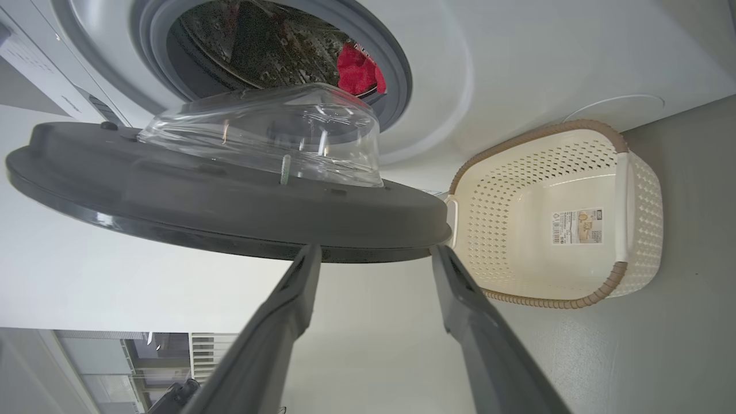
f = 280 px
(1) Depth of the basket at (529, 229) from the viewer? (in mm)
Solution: around 554 mm
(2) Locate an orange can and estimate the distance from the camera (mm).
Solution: no orange can in this image
